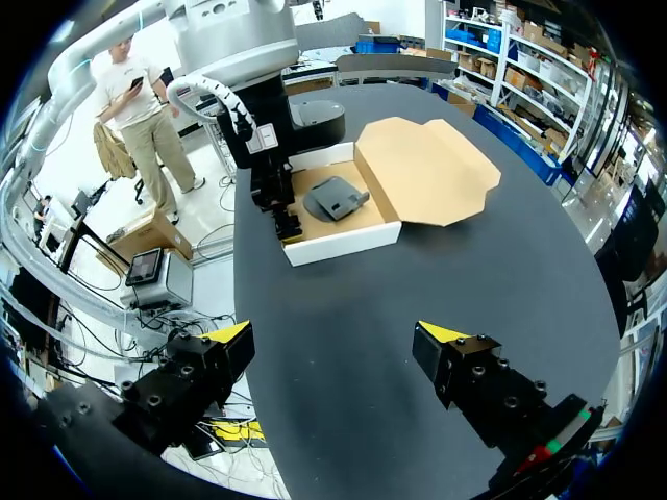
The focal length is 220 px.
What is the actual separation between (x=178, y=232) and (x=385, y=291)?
4.436ft

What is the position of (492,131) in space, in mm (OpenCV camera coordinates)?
(1756, -1333, 1724)

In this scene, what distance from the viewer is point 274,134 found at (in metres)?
0.176

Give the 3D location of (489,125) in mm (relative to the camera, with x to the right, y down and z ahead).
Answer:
(1726, -1407, 1717)

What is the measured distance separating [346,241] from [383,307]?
0.087 meters

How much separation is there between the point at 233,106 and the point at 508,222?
0.405 metres

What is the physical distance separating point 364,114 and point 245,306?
1.779ft

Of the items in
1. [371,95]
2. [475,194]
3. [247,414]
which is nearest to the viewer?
[475,194]

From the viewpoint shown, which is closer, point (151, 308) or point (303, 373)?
point (303, 373)

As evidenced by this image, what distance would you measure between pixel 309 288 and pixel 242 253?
4.39 inches

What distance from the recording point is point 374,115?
0.501 m

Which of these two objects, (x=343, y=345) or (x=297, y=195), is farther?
(x=297, y=195)

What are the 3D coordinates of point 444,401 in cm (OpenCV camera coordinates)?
(4.6, 6.3, 6.7)

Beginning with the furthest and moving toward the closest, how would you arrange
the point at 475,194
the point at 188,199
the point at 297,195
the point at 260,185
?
the point at 188,199, the point at 297,195, the point at 475,194, the point at 260,185

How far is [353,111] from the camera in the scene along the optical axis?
519 mm

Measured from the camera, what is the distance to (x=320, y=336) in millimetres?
223

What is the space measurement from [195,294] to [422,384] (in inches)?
46.05

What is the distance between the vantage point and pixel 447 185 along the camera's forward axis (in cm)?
26.2

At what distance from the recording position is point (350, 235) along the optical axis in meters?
0.251

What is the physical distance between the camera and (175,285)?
850 millimetres

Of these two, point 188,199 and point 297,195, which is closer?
point 297,195

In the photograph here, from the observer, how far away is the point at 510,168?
36.9 cm

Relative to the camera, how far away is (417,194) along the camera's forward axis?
26.6 centimetres
